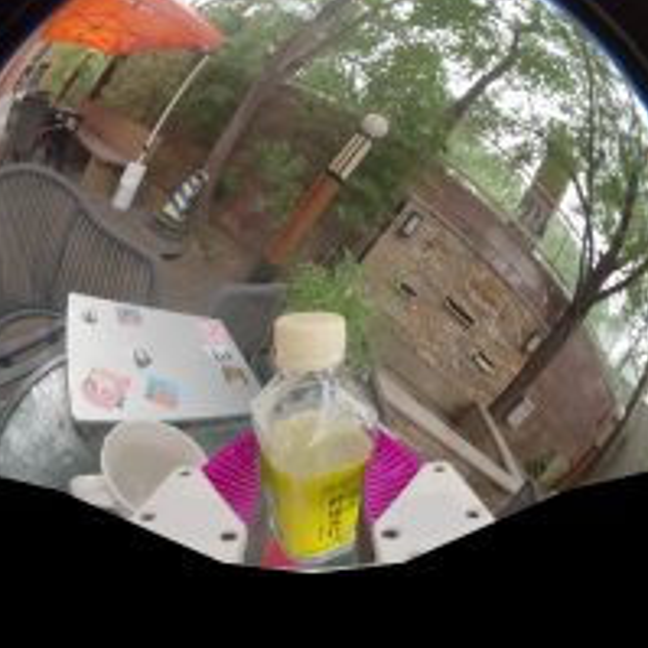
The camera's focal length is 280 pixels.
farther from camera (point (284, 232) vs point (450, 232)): point (450, 232)
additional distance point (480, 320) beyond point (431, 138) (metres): 0.9
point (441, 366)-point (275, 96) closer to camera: point (275, 96)
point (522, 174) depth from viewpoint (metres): 2.5
